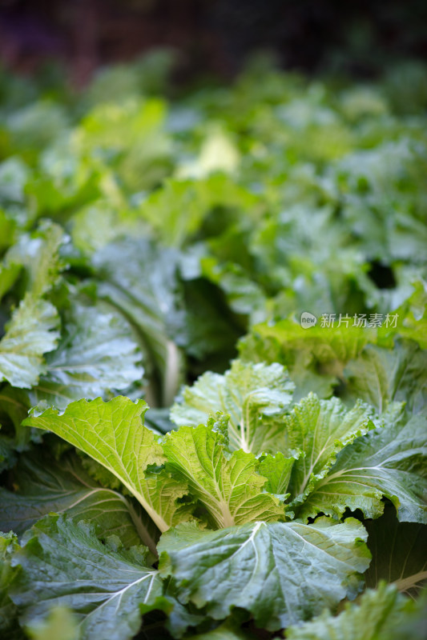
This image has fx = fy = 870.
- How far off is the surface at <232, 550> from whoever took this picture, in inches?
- 30.0 inches from the camera.
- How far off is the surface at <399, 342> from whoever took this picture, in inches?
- 37.2 inches from the camera.
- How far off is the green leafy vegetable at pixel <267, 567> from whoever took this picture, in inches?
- 29.5 inches from the camera.
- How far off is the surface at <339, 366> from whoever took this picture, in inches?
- 38.5 inches from the camera.
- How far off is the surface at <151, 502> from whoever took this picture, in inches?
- 33.1 inches from the camera.
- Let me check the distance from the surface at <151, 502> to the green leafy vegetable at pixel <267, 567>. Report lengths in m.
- About 0.146 metres apart.
